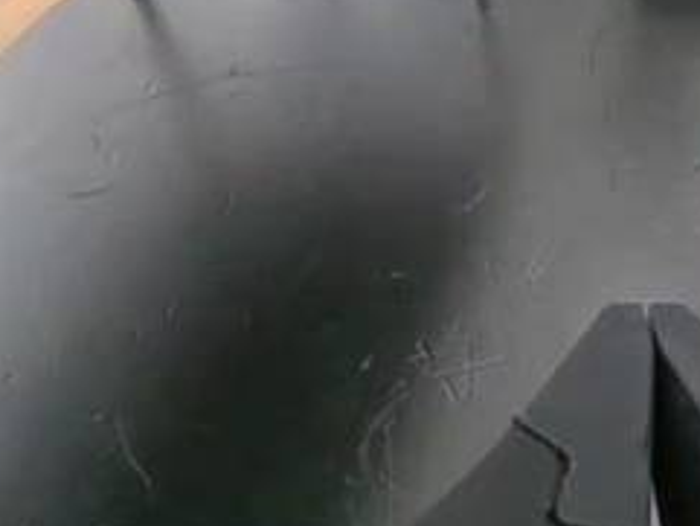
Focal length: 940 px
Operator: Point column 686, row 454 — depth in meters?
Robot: 0.081
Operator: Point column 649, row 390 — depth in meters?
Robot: 0.080
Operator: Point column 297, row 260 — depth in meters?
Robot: 0.353
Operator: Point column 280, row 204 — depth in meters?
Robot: 0.377
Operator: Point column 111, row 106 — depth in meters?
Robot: 0.459
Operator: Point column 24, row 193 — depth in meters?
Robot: 0.424
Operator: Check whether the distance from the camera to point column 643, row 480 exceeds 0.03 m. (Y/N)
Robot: Y
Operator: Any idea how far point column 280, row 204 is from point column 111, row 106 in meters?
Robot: 0.125
